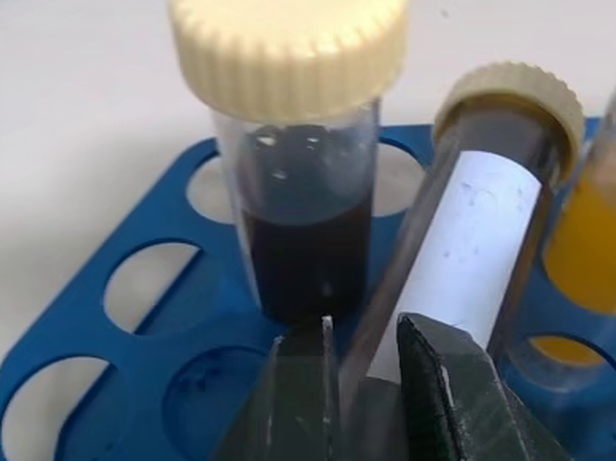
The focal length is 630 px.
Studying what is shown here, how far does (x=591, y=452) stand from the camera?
0.412 ft

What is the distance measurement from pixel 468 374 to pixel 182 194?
4.24 inches

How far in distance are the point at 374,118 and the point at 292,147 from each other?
0.58 inches

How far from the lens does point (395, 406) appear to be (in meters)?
0.100

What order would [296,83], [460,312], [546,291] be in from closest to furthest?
1. [296,83]
2. [460,312]
3. [546,291]

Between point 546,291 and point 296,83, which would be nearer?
point 296,83

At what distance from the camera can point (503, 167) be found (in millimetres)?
137

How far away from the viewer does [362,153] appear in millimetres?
108

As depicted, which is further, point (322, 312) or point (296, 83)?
point (322, 312)

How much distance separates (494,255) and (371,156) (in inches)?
1.33

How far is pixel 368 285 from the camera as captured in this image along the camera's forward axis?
0.147 m

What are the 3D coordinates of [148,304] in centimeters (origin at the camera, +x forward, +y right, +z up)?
(18.9, -4.8, -2.2)

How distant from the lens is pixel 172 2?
0.096m

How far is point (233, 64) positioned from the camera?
9.0cm

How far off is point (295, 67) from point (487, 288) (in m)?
0.058

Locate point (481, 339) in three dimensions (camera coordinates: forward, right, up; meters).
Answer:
(0.114, 0.032, -0.020)

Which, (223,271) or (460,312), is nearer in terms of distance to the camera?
(460,312)

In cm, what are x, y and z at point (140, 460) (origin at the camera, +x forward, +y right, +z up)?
(12.3, -3.4, -4.6)

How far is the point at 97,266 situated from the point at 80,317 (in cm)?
1.5

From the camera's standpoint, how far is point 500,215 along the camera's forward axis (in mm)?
129

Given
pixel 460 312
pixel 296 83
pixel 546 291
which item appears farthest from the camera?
pixel 546 291

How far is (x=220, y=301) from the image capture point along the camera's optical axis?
0.146 metres

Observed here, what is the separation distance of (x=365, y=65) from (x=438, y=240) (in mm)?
46
